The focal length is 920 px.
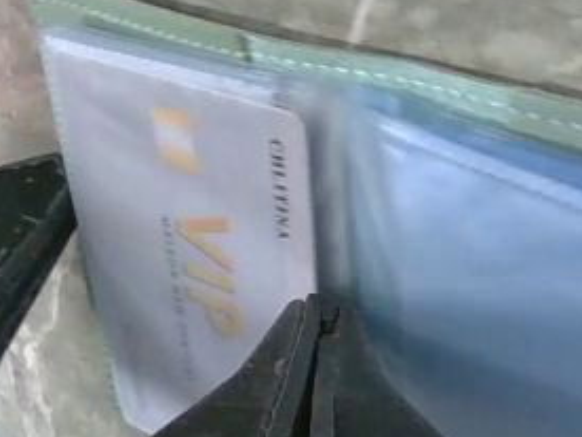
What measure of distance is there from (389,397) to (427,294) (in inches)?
1.55

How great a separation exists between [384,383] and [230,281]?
64mm

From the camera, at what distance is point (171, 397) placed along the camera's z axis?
7.78 inches

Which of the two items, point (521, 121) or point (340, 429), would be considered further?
point (521, 121)

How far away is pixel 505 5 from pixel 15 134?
130 mm

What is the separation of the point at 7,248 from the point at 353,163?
76 millimetres

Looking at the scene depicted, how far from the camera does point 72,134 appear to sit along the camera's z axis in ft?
0.58

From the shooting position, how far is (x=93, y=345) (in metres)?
0.23

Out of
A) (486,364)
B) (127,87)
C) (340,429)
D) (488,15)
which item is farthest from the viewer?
(127,87)

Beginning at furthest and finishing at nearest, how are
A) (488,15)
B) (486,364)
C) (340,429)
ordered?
(486,364), (488,15), (340,429)

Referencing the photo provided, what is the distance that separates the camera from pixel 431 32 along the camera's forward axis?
121 millimetres

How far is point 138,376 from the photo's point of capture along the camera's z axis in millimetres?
204

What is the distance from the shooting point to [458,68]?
0.12m

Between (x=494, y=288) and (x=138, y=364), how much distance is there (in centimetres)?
9.8

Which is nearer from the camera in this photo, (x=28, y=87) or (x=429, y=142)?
(x=429, y=142)

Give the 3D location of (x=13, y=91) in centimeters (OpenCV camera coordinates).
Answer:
(-5.9, -2.7, 20.1)

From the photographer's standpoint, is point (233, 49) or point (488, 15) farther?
point (233, 49)

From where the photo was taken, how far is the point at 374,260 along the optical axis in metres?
0.14

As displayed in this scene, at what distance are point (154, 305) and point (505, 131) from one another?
8.9cm

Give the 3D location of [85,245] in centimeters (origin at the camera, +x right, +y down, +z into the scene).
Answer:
(-4.2, 0.6, 19.1)

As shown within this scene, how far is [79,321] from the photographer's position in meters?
0.23

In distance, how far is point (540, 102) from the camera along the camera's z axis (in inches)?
4.50

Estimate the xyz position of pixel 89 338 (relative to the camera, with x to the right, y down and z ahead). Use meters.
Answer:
(-0.049, 0.029, 0.229)
